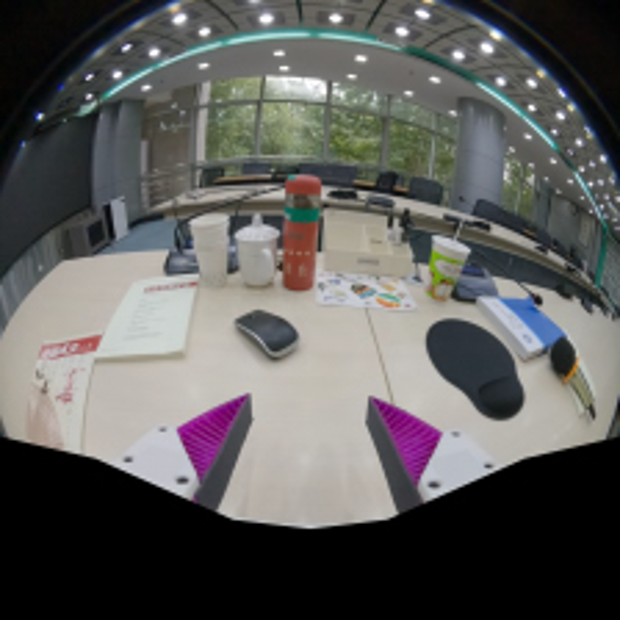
1. Tell me if the red bottle is wider than 150 millimetres. (Y/N)
N
2. How much distance separates the camera from the red bottle?
I'd say 400 millimetres.
